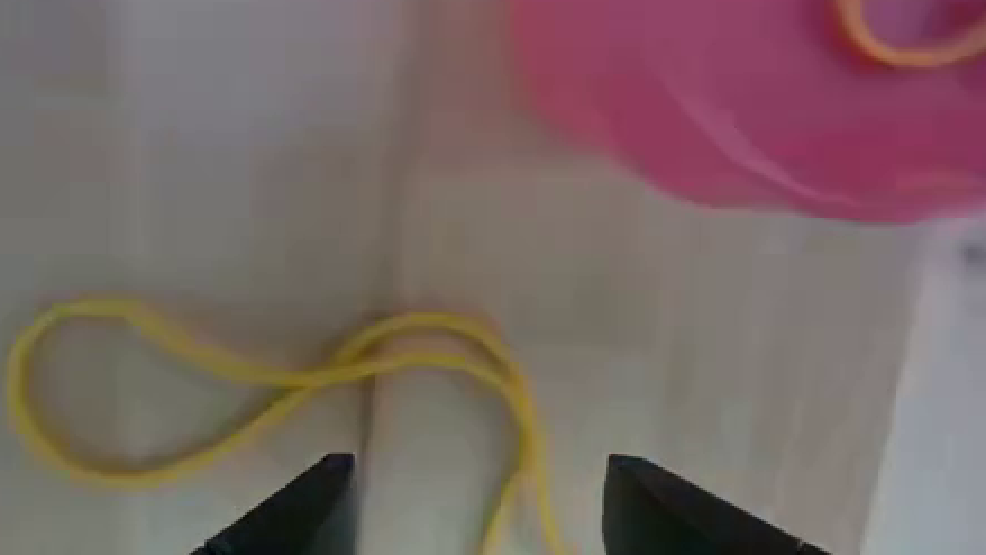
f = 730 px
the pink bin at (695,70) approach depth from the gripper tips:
2.6 cm
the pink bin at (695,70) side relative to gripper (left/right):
right
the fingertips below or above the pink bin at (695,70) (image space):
below
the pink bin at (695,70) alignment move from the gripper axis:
right: 3.1 cm and up: 5.9 cm
